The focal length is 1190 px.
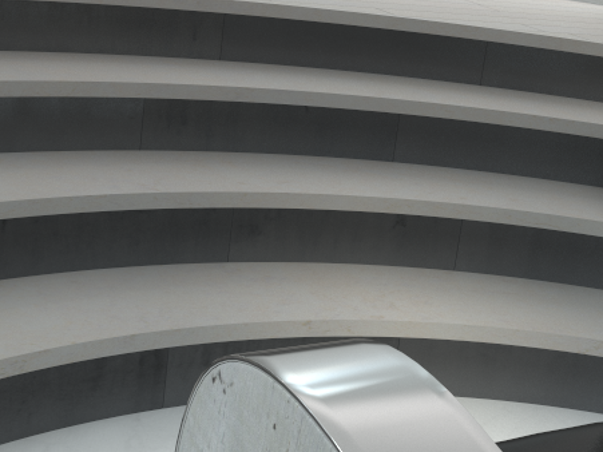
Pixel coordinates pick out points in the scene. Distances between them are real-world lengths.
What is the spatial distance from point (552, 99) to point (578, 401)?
1.09m

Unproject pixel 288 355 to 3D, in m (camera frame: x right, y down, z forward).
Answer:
(-0.01, 0.12, 1.14)

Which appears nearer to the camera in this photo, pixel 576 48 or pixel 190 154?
pixel 190 154

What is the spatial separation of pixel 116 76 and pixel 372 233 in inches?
29.3

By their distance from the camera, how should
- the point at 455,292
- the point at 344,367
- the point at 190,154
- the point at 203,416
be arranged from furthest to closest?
1. the point at 190,154
2. the point at 455,292
3. the point at 203,416
4. the point at 344,367

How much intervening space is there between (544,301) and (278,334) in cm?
69

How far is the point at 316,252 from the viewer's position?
285 centimetres

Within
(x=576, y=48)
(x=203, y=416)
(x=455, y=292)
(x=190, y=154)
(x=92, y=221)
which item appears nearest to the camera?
(x=203, y=416)

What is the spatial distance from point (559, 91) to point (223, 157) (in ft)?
3.57

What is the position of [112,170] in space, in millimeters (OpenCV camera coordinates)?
(-438, -130, 2781)

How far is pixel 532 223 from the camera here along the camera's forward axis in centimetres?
289

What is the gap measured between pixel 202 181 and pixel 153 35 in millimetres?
653

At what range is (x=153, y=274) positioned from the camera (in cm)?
266

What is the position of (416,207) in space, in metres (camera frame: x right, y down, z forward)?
(0.28, -0.04, 2.86)

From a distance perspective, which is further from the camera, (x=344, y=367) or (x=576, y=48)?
(x=576, y=48)

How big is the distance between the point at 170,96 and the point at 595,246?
112cm

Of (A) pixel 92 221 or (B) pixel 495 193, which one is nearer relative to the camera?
(A) pixel 92 221

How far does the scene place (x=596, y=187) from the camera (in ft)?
10.5

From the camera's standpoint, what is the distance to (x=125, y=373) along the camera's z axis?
2354 millimetres

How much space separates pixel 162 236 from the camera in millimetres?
2697

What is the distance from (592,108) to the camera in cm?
335

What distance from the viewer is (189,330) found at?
240 cm

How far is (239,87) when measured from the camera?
9.92 feet
